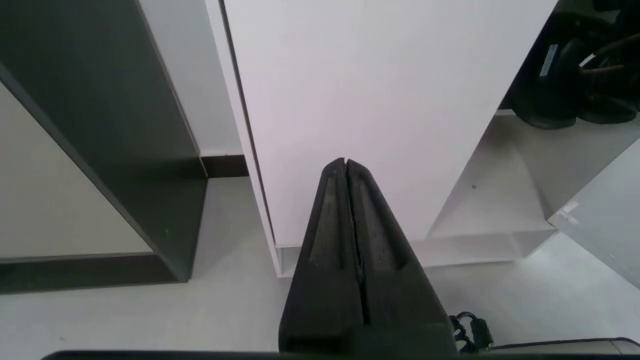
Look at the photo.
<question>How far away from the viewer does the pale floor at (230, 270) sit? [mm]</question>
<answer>666 mm</answer>
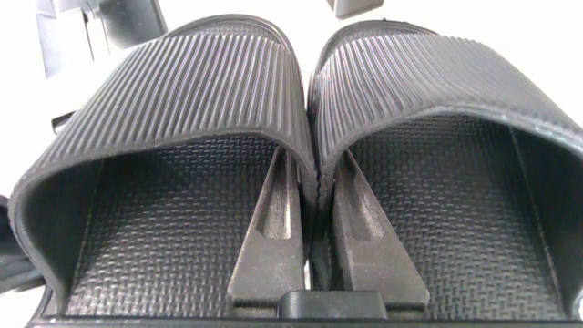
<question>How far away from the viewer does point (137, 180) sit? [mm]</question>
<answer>109 mm</answer>
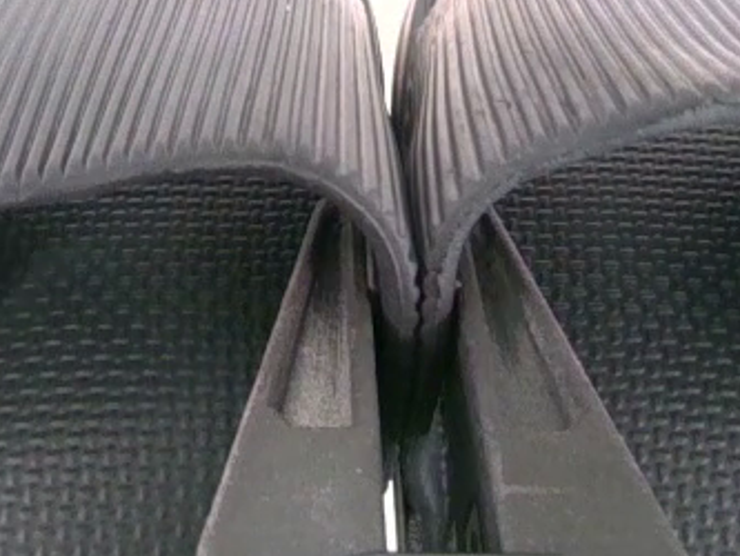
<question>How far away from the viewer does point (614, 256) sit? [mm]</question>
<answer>117 mm</answer>
